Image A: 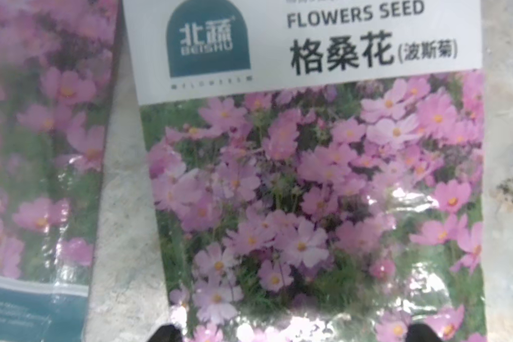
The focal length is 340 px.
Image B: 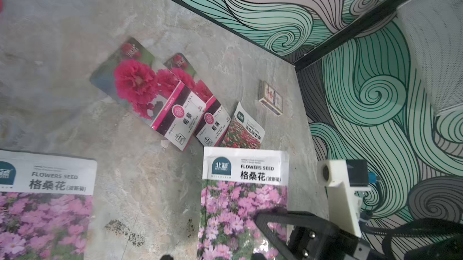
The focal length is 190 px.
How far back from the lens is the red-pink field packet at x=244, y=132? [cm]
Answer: 45.4 centimeters
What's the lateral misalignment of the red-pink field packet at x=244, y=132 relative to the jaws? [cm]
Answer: right by 7.7 centimeters
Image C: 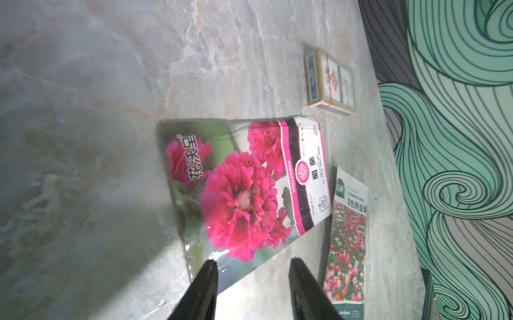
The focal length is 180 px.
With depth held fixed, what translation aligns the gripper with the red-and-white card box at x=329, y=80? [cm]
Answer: right by 9.1 centimeters, then up by 7.3 centimeters
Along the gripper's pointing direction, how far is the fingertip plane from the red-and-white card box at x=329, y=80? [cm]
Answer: 16.9 centimeters
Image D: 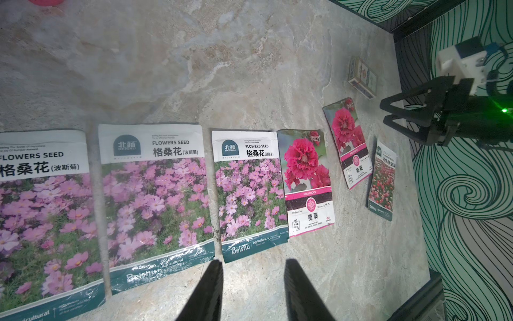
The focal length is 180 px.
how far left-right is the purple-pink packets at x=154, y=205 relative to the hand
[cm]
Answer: left by 11.8 centimeters
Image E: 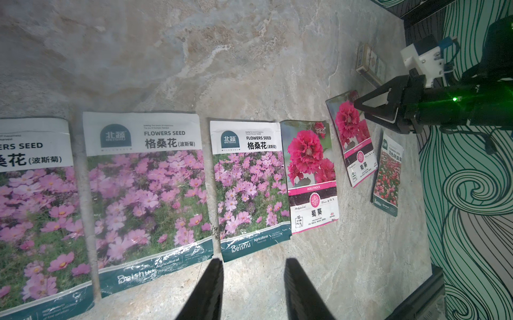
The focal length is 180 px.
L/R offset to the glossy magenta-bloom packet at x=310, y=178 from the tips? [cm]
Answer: right by 9.9 centimeters
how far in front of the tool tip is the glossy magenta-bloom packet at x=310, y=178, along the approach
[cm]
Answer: 20.3 centimeters
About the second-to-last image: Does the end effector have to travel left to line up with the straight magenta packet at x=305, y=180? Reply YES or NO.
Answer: NO
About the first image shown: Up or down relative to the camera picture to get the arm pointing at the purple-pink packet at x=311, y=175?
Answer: up
